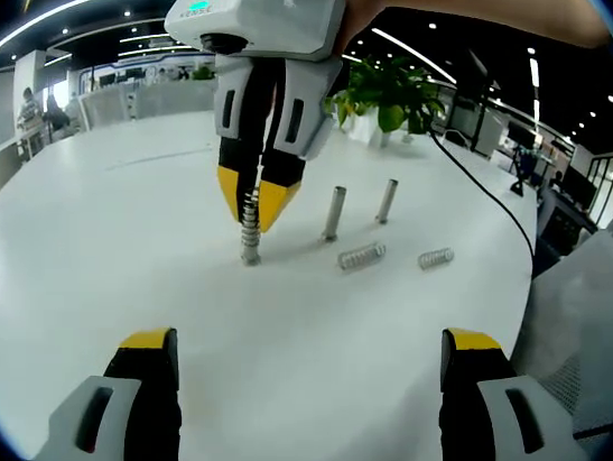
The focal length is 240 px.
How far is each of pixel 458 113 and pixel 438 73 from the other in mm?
1138

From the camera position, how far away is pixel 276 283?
192 mm

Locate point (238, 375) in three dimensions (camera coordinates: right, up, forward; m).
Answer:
(-0.042, -0.090, 0.123)

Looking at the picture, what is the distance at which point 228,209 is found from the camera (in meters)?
0.273

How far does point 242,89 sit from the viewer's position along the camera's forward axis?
12.8 centimetres

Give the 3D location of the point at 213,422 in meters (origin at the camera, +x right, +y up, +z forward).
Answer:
(-0.052, -0.109, 0.094)

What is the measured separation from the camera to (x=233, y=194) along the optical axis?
167 mm

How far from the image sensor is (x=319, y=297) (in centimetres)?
18.6

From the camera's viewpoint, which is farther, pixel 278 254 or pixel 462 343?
pixel 278 254

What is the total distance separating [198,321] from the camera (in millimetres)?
149

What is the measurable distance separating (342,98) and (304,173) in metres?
0.430

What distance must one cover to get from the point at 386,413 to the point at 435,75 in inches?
258.51

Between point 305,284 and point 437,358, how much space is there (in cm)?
12.7

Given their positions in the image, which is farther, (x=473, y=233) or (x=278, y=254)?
(x=473, y=233)

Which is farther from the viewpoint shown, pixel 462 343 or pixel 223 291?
pixel 223 291

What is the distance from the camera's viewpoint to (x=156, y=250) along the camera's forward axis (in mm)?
197

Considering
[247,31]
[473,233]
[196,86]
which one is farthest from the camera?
[196,86]

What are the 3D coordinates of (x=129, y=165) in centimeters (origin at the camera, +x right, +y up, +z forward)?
(-34.5, 12.8, 35.6)

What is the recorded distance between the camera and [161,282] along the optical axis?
17.0 cm

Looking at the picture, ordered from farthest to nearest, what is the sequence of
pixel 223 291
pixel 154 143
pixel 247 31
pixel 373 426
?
pixel 154 143 → pixel 223 291 → pixel 373 426 → pixel 247 31

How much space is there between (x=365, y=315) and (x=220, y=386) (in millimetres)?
120

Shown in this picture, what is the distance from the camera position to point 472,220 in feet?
1.204

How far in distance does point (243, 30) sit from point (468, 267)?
1.042ft
